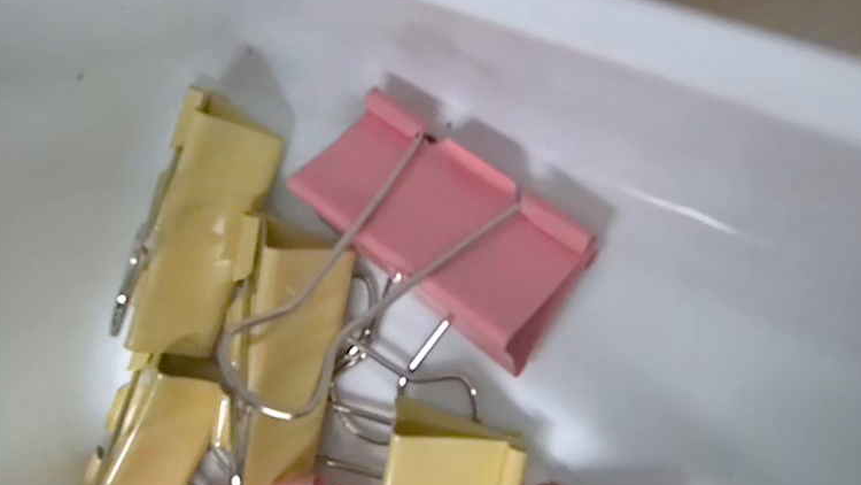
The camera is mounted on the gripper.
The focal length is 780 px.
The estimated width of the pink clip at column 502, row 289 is 0.9 in.
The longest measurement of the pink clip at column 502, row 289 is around 2.0 in.
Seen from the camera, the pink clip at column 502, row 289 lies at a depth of 5.3 in.
